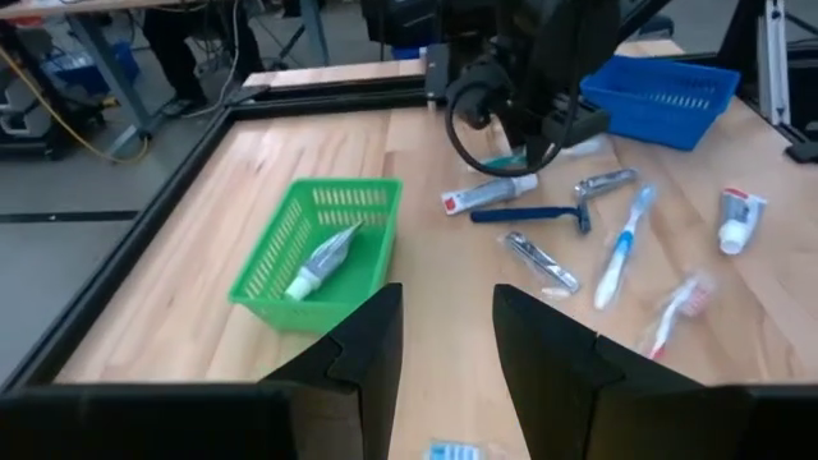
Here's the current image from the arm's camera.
How far are the fingers' ends from the dark blue razor near (536, 212)? Roughly is fine.
Answer: 32 cm
